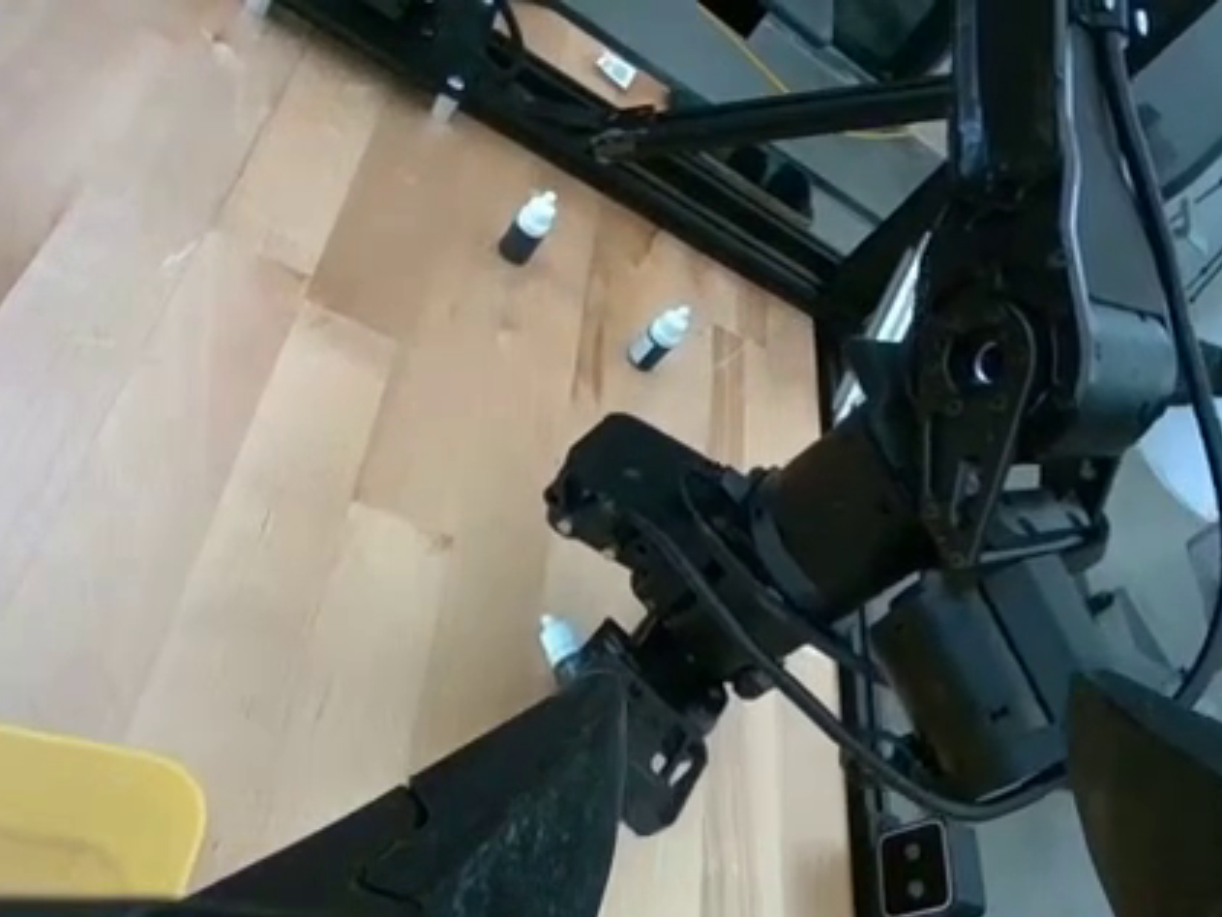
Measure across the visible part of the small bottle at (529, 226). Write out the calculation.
Actual span: about 4.7 cm
Endpoints: (506, 260), (554, 193)
Apparent span = sqrt((554 - 506)^2 + (260 - 193)^2) = 82 px
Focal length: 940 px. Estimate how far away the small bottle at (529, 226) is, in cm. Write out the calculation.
Depth = focal length * actual span / apparent span = 940 * 4.7 / 82 = 53.9 cm
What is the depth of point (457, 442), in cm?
46.5
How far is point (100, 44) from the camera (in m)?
0.450
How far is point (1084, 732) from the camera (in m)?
0.101
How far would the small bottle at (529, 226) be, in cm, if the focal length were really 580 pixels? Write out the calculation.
Depth = focal length * actual span / apparent span = 580 * 4.7 / 82 = 33.2 cm
